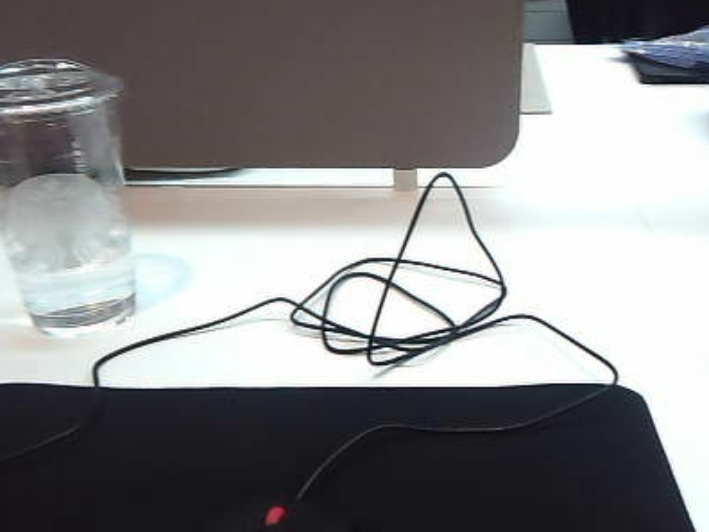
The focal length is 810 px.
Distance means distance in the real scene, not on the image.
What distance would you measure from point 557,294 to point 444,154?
0.735 ft

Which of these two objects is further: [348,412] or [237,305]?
[237,305]

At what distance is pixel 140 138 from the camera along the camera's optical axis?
2.452 ft

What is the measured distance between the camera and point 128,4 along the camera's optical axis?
2.267 feet

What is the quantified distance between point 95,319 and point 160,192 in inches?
10.19

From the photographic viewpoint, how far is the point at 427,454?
37.6cm

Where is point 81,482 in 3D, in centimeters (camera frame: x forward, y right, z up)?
(37.7, -12.2, -9.8)

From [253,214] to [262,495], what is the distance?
0.367 metres

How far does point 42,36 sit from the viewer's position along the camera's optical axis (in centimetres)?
71.6

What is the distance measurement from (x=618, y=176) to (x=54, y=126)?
0.488m

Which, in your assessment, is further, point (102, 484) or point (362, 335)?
point (362, 335)

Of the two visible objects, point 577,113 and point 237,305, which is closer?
point 237,305

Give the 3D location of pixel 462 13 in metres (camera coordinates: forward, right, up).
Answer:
(0.650, 0.087, 0.201)

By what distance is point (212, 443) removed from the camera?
39.7 centimetres

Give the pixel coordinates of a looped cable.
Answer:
[394,308]

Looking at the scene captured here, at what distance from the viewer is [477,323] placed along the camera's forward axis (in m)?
0.494

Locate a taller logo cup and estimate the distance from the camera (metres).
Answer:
(49, 201), 0.474 metres

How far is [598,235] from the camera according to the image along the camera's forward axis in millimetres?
612

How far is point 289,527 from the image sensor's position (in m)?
0.308
